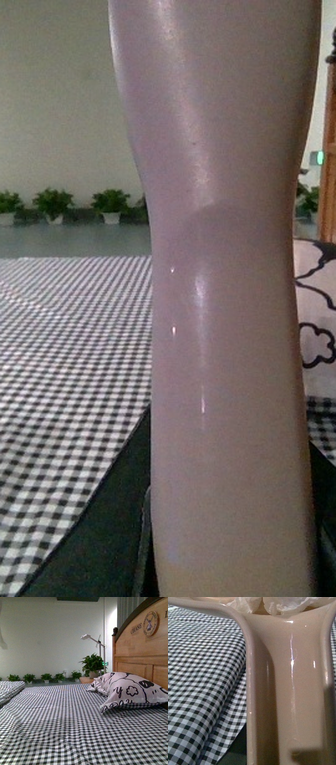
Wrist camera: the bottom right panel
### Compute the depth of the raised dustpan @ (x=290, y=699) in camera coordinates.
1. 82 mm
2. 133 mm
1.

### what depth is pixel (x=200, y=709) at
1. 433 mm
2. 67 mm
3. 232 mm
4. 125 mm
1.

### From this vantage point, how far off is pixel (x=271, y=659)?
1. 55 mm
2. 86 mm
2.

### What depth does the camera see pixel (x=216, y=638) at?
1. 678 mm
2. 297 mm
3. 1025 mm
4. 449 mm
1.

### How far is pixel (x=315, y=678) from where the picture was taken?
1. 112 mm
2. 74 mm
2.

